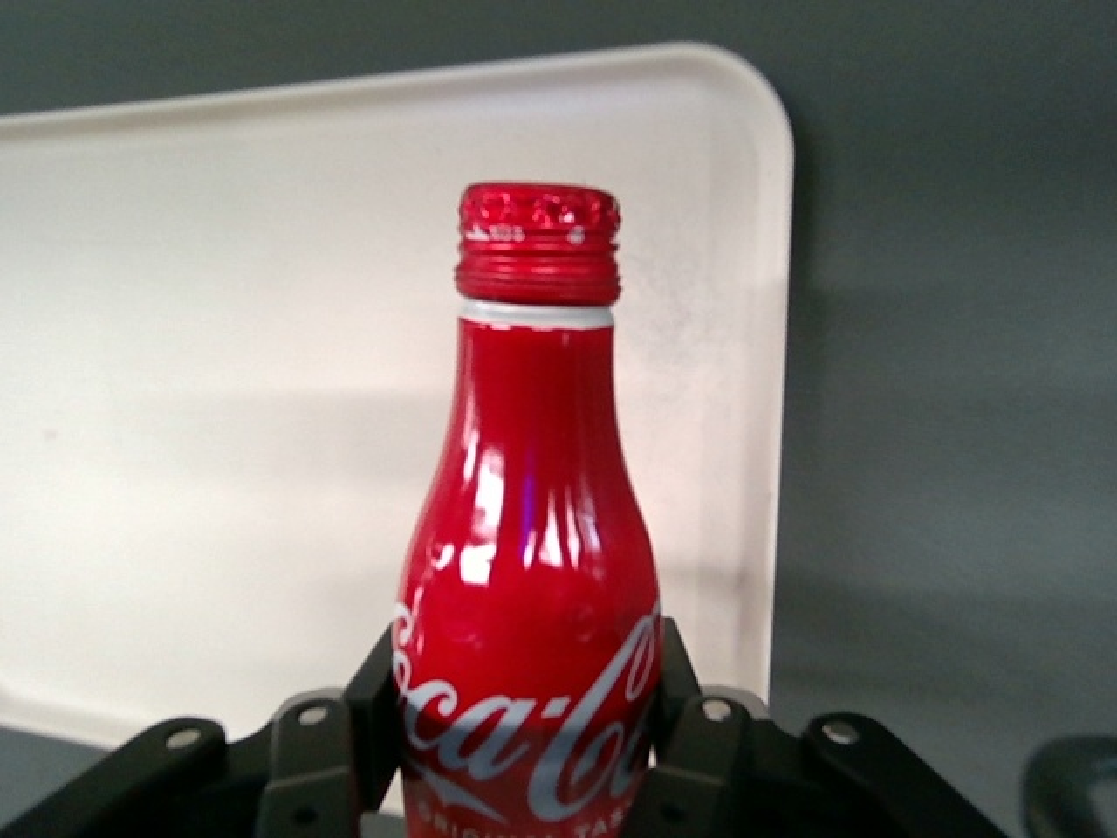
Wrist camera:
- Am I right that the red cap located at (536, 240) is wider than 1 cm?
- Yes
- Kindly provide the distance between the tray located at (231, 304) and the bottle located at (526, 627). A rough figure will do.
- The distance is about 23 cm.
